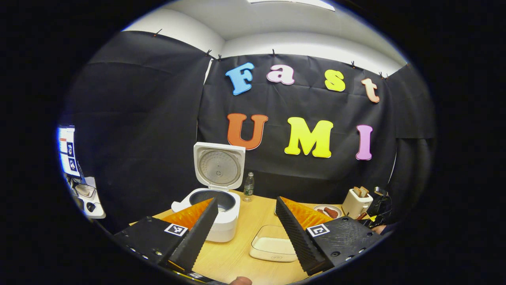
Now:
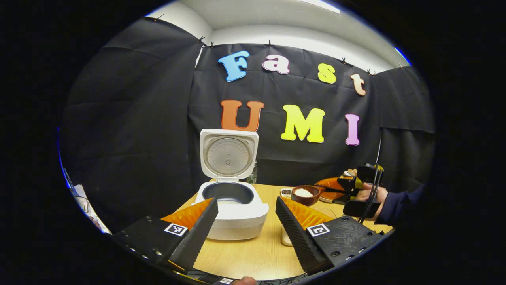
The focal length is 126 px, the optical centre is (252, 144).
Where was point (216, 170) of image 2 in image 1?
[209, 179]
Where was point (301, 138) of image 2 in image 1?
[306, 153]
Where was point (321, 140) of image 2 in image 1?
[328, 155]
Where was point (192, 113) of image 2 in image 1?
[202, 126]
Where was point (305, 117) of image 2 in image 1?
[311, 130]
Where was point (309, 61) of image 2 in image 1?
[315, 68]
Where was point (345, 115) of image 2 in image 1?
[357, 127]
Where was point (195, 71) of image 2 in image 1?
[205, 85]
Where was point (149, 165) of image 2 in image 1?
[159, 169]
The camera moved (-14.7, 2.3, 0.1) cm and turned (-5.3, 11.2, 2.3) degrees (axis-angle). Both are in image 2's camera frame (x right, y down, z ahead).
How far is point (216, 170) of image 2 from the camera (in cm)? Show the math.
Match in image 1: (209, 179)
Lens distortion: too large to triangulate
Depth by eye: about 50.4 cm
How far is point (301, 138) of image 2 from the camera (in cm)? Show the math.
Match in image 1: (306, 153)
Lens distortion: small
With the camera's turn undone = (306, 153) rotated by (5.3, -11.2, -2.3) degrees = (279, 140)
Disparity in x = 279 - 301 = -22 px
Pixels from centre = 279 - 252 = 27 px
Depth = (focal length * move right - pixels from centre * move ahead) / disparity = (126 * (-14.7) - 27 * 0.1) / (-22) = (-1852.2 - 2.7) / (-22) = -1854.9 / (-22) = 84.3 cm
